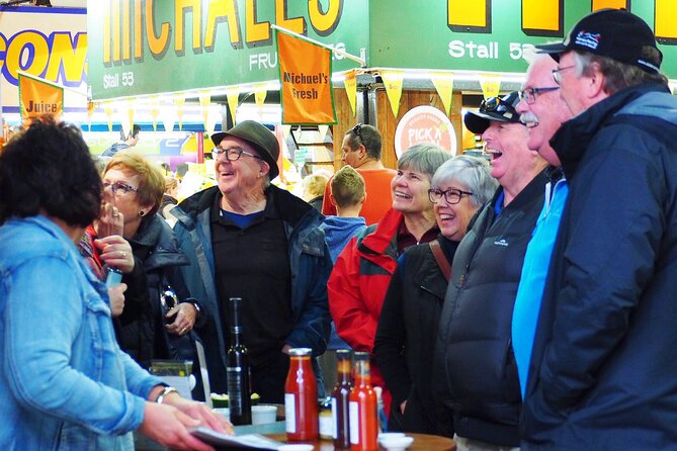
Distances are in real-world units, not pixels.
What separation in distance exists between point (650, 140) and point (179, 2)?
11.3 metres

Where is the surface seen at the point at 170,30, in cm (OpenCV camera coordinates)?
(-214, -248, 1352)

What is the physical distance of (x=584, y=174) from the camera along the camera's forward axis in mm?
2682

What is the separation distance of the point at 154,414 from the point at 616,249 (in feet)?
3.93

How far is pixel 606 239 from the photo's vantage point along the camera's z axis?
2.57 meters

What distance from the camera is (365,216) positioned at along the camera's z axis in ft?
27.4

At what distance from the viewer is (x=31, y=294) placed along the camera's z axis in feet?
7.90

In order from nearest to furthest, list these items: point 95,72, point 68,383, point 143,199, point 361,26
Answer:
1. point 68,383
2. point 143,199
3. point 361,26
4. point 95,72

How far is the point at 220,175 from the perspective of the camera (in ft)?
16.5

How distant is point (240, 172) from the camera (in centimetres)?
501

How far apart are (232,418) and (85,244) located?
0.85 metres

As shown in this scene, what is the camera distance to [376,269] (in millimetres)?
4914

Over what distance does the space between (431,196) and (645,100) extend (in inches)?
72.4

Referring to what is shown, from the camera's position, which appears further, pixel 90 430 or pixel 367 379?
pixel 367 379

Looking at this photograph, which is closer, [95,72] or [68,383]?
[68,383]

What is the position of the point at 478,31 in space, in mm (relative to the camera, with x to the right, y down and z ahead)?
(1460, -2026, 11094)

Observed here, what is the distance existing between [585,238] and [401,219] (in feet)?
7.92

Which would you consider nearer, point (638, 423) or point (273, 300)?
point (638, 423)

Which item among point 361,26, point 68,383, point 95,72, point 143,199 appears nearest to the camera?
point 68,383

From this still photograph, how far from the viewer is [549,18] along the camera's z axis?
11.5m

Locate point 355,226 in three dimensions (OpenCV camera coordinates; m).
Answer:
(0.11, 0.00, 7.09)

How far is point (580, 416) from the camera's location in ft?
8.64

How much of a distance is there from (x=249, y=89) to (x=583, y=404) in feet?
32.0
